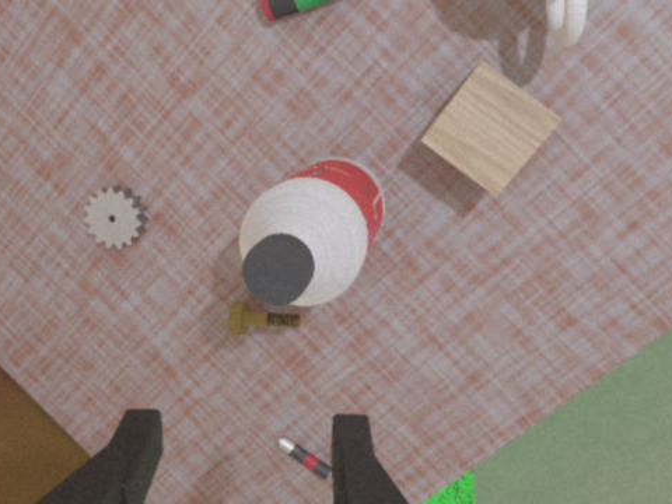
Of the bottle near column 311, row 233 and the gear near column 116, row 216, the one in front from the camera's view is the bottle.
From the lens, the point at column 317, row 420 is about 47.5 centimeters away.
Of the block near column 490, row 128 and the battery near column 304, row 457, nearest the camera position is the block.
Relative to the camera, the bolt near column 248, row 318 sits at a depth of 44.5 centimeters.
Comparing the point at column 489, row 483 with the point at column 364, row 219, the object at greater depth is the point at column 489, row 483.
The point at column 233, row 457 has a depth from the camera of 49.6 centimeters.
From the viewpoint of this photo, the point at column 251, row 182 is 43.8 centimeters away.
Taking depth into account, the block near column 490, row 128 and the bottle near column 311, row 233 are 12.7 centimeters apart.
